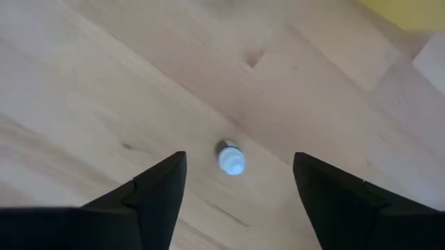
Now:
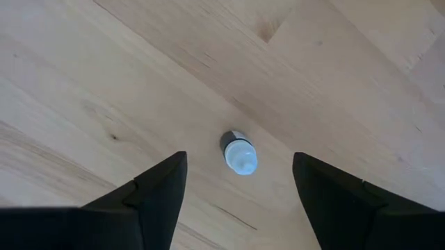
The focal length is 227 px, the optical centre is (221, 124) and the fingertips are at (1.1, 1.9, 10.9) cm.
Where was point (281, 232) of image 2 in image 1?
[270, 228]
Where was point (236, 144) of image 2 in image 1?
[227, 150]
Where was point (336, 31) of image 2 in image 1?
[309, 59]
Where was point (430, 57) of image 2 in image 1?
[386, 80]
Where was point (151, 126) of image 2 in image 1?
[156, 135]
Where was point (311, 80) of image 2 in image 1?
[290, 98]
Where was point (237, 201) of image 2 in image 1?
[229, 200]
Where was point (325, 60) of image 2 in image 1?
[301, 81]
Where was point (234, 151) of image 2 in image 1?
[226, 156]
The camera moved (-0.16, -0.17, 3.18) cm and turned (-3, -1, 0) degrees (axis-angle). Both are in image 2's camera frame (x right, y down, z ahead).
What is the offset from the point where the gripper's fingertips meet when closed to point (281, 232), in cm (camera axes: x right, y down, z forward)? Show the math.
In image 1: (270, 228)
Lens distortion: small
With the camera's turn undone = (270, 228) rotated by (3, 1, 0) degrees = (273, 214)
Shift in y = 214 - 232 = -18 px
Pixels from centre = 214 - 124 = 90 px
Depth = (focal length · move down - pixels from centre · move ahead) / shift = (227 · (-0.17) - 90 · 3.18) / (-18) = (-38.59 - 286.2) / (-18) = -324.79 / (-18) = 18.0 cm
Right of the camera ≈ 4.8 cm
Down from the camera ≈ 8.8 cm
From the fingertips = (right, down, depth) - fingertips = (4.8, 8.8, 18.0) - (1.1, 1.9, 10.9) = (3.7, 6.9, 7.1) cm
Between the fingers? no
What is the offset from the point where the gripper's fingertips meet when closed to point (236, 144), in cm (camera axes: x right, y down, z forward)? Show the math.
In image 1: (227, 150)
Lens distortion: small
With the camera's turn undone = (227, 150) rotated by (3, 1, 0) degrees = (231, 138)
Shift in y = 138 - 144 = -6 px, too small to triangulate
Depth ≈ 13.1 cm
Right of the camera = (x - centre x) · depth / focal length = (236 - 221) · 13.1 / 227 = 0.9 cm
Down from the camera = (y - centre y) · depth / focal length = (144 - 124) · 13.1 / 227 = 1.2 cm
From the fingertips = (right, down, depth) - fingertips = (0.9, 1.2, 13.1) - (1.1, 1.9, 10.9) = (-0.2, -0.7, 2.2) cm
Between the fingers? no
